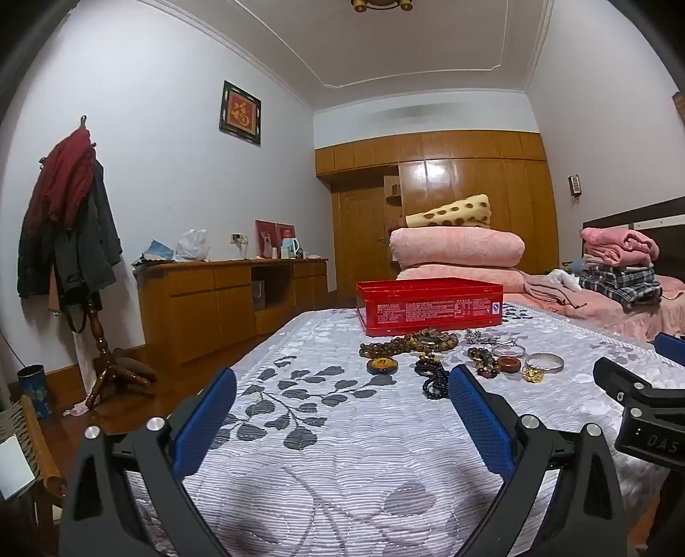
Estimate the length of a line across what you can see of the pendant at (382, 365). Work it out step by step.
Actual size ≈ 3.2 cm
Edges: (366, 366), (397, 365)
Apparent size = √((397 − 366)² + (366 − 365)²) = 31 px
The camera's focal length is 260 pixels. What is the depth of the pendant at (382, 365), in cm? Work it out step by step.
Depth = focal length × actual size ÷ apparent size = 260 × 3.2 ÷ 31 = 26.8 cm
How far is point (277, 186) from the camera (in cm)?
297.6
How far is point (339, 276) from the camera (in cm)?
445.6
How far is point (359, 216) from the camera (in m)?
4.20
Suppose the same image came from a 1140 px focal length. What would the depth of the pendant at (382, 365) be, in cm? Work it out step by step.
Depth = focal length × actual size ÷ apparent size = 1140 × 3.2 ÷ 31 = 117.7 cm
